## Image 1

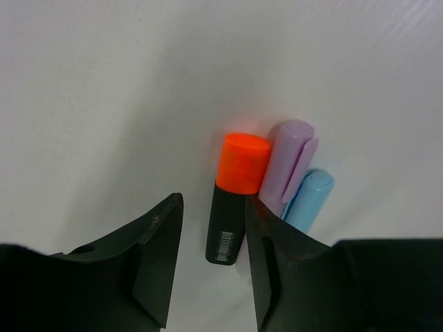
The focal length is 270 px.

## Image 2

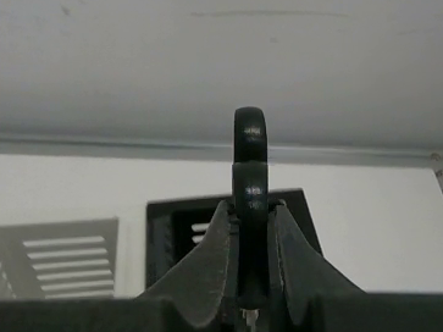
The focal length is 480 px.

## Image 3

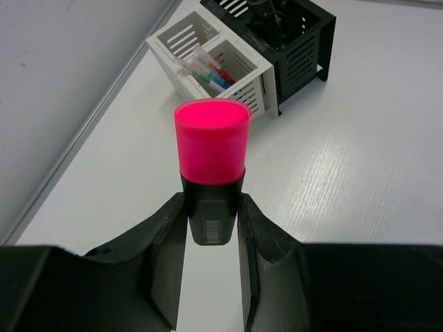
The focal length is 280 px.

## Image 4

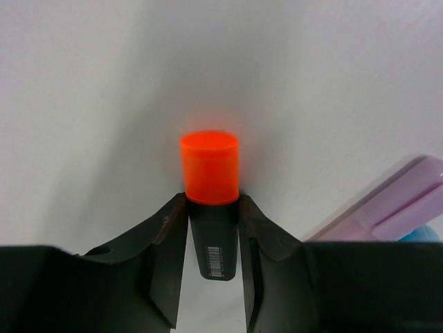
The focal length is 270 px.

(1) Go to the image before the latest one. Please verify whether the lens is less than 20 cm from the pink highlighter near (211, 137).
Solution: Yep
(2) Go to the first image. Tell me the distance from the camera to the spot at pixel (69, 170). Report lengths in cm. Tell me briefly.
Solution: Its depth is about 17.8 cm.
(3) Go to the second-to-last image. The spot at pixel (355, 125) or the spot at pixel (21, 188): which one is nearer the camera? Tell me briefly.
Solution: The spot at pixel (355, 125), by the look of it.
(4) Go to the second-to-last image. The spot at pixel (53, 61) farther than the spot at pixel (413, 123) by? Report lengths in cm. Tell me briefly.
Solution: The gap is 10.9 cm.
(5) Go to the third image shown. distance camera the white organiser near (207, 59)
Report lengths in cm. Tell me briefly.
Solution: Maybe 38.6 cm.
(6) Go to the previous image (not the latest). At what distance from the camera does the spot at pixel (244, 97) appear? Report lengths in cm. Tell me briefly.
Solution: Roughly 39.3 cm.
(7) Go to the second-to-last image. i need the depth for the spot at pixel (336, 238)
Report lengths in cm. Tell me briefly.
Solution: Depth: 37.5 cm.
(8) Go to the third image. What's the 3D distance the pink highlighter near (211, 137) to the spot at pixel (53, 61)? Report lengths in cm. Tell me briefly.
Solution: Best guess: 56.6 cm.
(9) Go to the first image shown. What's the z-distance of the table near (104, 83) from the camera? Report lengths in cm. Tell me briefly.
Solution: That's 14.5 cm.
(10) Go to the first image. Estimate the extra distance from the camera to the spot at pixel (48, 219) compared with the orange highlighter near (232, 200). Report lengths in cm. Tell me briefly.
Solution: That's about 4.4 cm.
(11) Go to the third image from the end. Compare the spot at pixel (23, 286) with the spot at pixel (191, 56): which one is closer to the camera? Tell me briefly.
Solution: Should be the spot at pixel (23, 286).
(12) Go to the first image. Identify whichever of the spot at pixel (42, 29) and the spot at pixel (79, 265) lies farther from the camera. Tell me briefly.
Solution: The spot at pixel (42, 29) lies farther out.
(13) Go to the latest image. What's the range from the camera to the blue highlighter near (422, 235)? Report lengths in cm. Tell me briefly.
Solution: Somewhere near 14.1 cm.
